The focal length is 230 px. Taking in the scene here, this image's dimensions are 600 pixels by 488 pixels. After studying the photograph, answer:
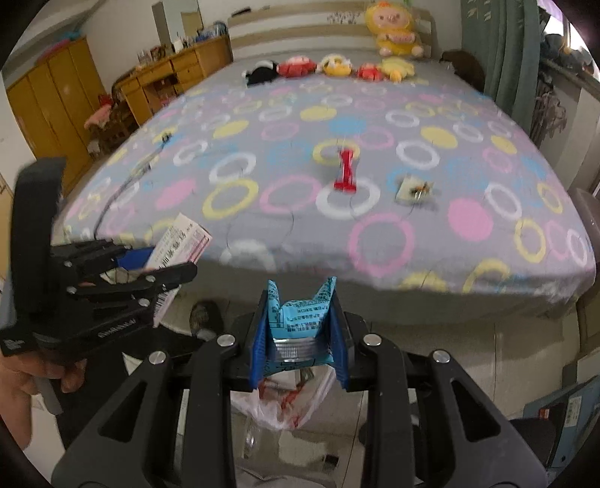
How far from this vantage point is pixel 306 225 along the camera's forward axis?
356mm

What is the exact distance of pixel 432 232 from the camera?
0.319 metres

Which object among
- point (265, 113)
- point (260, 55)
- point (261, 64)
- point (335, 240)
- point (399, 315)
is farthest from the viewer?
point (260, 55)

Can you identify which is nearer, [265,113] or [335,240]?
[335,240]

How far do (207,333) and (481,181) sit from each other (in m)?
0.838

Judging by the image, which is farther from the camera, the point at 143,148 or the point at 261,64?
the point at 261,64

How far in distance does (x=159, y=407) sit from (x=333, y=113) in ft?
2.328

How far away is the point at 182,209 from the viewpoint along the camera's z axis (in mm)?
423

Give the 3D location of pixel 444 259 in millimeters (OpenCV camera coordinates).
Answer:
(215, 28, 294)

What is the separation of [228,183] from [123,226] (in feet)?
0.933

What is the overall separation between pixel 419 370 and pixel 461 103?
3.411 feet

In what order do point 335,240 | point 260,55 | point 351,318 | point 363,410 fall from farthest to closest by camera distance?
point 260,55, point 363,410, point 335,240, point 351,318

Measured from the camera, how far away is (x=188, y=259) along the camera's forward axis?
0.559ft

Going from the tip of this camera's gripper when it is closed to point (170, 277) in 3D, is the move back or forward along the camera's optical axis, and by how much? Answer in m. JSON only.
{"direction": "forward", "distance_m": 0.022}

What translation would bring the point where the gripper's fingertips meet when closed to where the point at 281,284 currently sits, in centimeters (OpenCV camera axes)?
(-3.3, 3.7, 25.6)

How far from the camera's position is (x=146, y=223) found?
16.47 inches

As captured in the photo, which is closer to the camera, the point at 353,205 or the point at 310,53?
the point at 353,205

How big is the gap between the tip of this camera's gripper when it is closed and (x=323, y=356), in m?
0.039

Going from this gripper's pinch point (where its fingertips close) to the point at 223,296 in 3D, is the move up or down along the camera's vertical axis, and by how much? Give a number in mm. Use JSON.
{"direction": "down", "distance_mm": 98}

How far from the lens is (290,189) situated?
1.349 feet

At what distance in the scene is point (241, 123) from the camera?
63.9 cm

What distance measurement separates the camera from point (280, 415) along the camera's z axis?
1.299 feet

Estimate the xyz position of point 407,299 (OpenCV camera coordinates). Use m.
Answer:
(0.167, 0.091, 0.324)

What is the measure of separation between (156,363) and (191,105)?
1.226 meters

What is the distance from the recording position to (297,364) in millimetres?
95

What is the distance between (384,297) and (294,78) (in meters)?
1.071

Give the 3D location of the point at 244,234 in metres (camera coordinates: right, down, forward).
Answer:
(-0.090, -0.011, 0.364)
